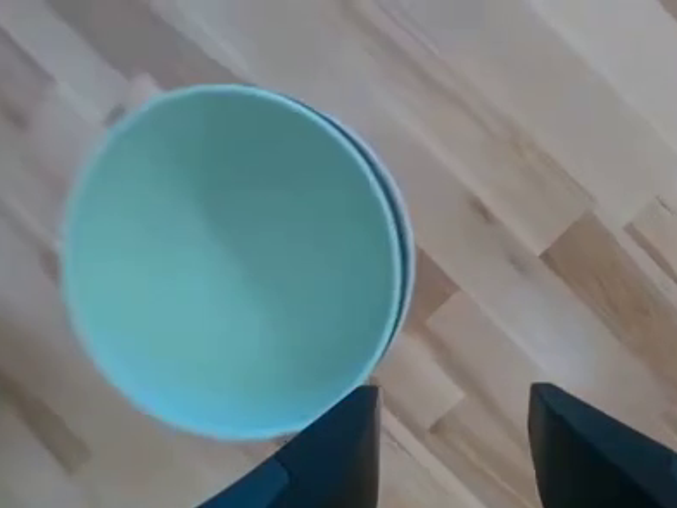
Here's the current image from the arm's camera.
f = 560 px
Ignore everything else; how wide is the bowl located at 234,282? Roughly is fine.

about 15 cm

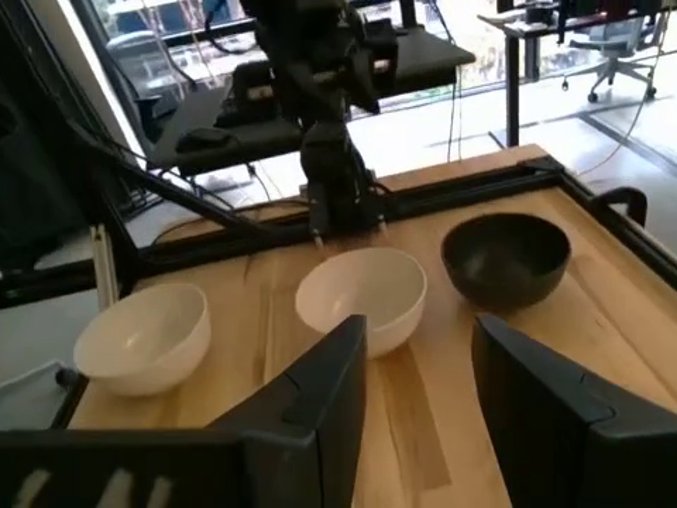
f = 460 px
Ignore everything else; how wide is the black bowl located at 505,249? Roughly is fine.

about 15 cm

